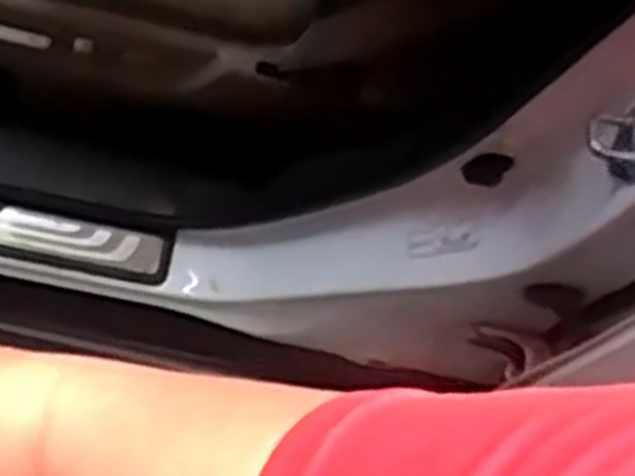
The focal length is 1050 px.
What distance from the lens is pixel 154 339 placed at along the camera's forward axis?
3.994ft

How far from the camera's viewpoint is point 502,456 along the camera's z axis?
26.0 centimetres

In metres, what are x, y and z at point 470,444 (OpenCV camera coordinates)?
(0.036, 0.051, 0.270)

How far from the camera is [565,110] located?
798mm

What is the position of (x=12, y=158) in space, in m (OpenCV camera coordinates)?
(-0.332, -0.087, 1.103)

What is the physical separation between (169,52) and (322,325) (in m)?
0.322

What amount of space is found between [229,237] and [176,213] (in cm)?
6.2

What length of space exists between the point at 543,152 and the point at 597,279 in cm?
11.8

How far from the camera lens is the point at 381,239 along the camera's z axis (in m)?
0.995

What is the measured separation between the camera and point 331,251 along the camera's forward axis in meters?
1.034

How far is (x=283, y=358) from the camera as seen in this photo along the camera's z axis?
3.855ft

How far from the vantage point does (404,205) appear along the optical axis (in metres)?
0.969

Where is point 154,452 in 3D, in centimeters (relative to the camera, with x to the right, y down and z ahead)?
(-5.2, 6.7, 32.6)

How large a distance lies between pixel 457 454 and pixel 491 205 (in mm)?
656

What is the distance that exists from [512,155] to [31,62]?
457 millimetres

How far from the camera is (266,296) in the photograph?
1097mm

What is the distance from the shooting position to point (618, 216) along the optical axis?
77.8 centimetres
